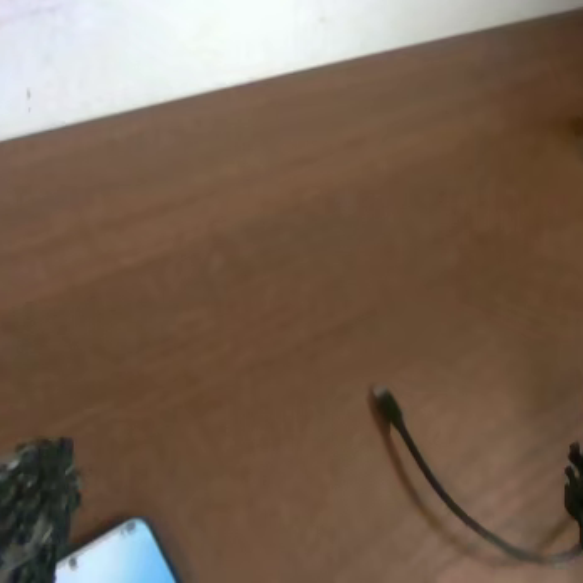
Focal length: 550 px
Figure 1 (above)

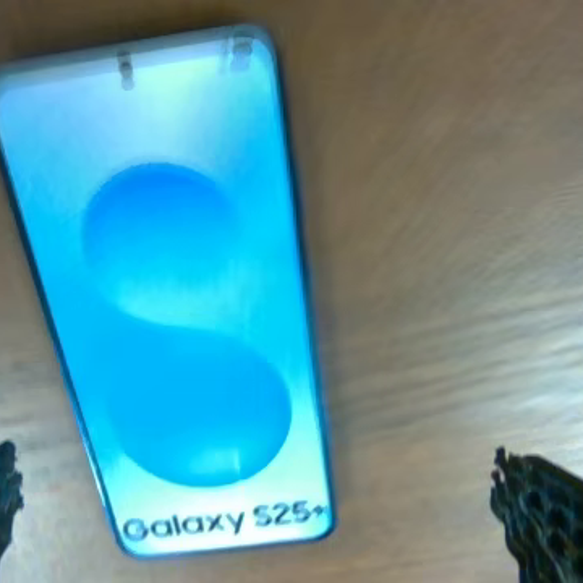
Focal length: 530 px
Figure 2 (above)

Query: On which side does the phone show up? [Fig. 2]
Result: left
